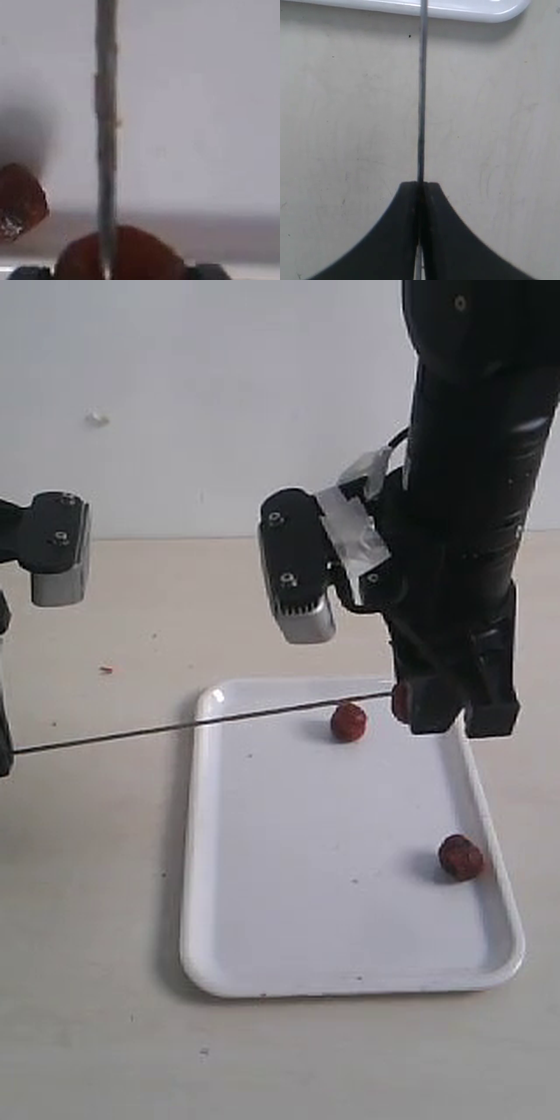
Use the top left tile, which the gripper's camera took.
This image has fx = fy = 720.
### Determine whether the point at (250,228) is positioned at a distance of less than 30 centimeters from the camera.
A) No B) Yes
B)

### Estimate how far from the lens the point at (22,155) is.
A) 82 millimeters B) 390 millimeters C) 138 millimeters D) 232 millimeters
D)

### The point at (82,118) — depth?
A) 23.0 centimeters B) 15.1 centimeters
A)

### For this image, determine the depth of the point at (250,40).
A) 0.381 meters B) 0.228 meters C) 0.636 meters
B)

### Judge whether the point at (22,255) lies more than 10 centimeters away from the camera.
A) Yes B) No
A)

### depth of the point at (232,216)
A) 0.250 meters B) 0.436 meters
A)

